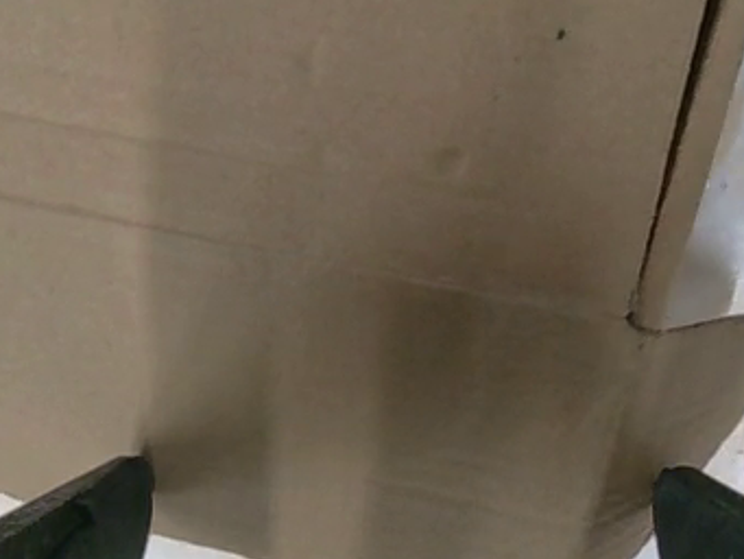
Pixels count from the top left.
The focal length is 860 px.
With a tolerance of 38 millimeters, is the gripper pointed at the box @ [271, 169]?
no
